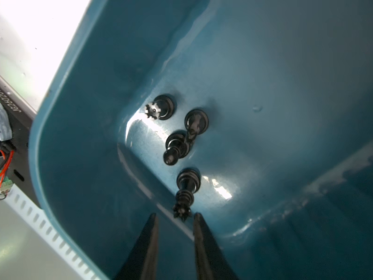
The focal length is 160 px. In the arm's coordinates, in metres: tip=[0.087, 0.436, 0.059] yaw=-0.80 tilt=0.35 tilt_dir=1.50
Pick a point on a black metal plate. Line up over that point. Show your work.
Black metal plate: pixel (18, 113)
Spot straight below the gripper: (174, 217)
Gap right in the picture ≈ -0.164 m
Gap up in the picture ≈ 0.053 m
Picture right, in the arm's axes = (cos(yaw), sin(yaw)) = (cos(-0.80), sin(-0.80)) = (0.697, -0.717)
Picture up, in the arm's axes = (-sin(yaw), cos(yaw)) = (0.717, 0.697)
Move = gap right × picture right + gap up × picture up = -0.164 × (0.697, -0.717) + 0.053 × (0.717, 0.697) = (-0.076, 0.155) m
Target = tip + move = (0.087, 0.436) + (-0.076, 0.155) = (0.011, 0.591) m
Length of the move = √((-0.076)² + 0.155²) = 0.173 m
Lined up before the move (within 0.02 m)? 0.173 ≥ 0.02, so no
